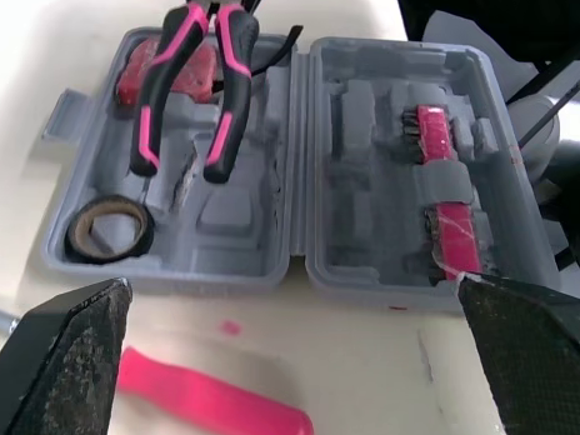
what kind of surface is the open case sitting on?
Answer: a pale, off-white tabletop
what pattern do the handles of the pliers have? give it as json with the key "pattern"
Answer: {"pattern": "black with pink stripes"}
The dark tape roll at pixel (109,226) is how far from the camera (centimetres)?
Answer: 24.0 centimeters
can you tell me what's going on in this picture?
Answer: an open grey tool case with a few tools in it lies between the gripper's dark fingers, with pliers over its left half and a bright pink handle in front.
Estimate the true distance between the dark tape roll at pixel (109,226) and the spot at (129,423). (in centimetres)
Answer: 9.6 centimeters
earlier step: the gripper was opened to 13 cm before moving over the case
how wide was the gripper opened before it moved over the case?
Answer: 13 cm
